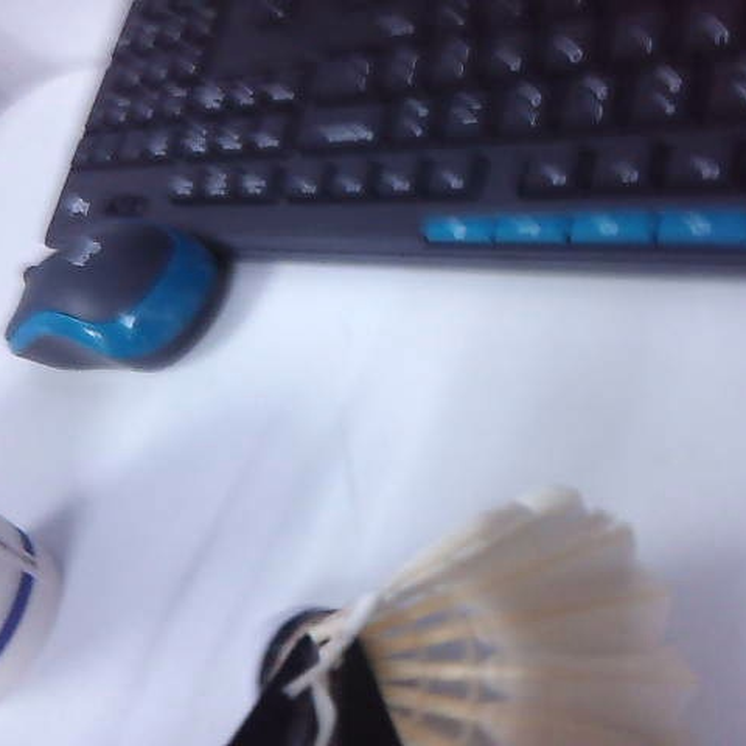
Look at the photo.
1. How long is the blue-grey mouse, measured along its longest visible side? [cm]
7.3cm
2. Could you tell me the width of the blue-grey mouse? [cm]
5.0cm
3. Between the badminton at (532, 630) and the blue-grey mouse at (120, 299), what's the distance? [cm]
17.6cm
